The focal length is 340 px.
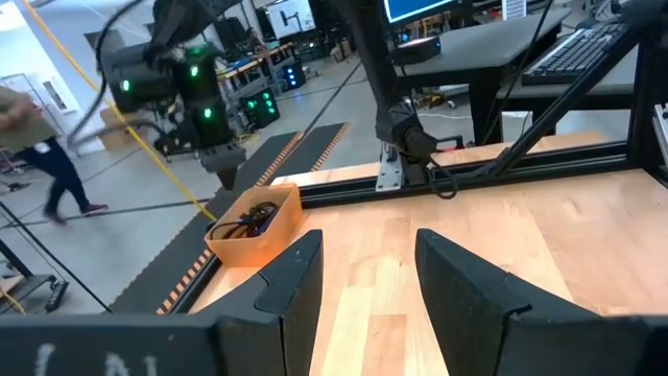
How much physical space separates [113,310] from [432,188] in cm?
214.4

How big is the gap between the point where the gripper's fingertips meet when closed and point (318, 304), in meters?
0.025

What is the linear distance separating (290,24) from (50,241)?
436.4 centimetres

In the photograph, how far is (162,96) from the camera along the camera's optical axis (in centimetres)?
43.7

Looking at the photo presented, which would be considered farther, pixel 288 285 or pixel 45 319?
pixel 288 285

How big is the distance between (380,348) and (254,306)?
372 mm

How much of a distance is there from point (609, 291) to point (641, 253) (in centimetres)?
8.4

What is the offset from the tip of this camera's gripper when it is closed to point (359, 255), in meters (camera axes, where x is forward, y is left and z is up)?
(0.439, -0.027, -0.085)

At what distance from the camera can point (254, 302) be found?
62 mm

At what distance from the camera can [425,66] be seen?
1.004m

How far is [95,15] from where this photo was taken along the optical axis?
4.875 meters

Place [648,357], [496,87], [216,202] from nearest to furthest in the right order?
[648,357] < [496,87] < [216,202]

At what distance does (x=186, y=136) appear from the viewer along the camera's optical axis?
0.468 metres

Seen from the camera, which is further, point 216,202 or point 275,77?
point 275,77

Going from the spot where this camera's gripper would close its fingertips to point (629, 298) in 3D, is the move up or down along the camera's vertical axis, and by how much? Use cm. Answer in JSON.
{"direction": "down", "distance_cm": 9.7}

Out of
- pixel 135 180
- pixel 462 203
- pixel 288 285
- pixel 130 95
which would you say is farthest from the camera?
pixel 135 180

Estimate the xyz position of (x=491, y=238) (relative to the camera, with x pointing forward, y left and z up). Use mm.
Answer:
(499, -229, -71)

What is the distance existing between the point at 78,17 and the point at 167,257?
4.569 meters

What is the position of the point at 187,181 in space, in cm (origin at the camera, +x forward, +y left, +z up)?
(372.8, 165.2, 10.9)

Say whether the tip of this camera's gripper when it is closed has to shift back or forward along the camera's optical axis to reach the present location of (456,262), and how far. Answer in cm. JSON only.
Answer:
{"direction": "back", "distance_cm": 3.0}

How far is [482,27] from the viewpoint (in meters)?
1.283

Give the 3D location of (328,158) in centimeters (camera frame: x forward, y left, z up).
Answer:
(316.8, 7.9, 30.7)

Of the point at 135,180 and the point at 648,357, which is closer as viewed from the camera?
the point at 648,357

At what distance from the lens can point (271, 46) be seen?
215.56 inches

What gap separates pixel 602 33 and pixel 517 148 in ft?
2.138

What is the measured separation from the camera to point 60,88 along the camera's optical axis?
5018 millimetres

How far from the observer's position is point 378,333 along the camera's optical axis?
409 mm
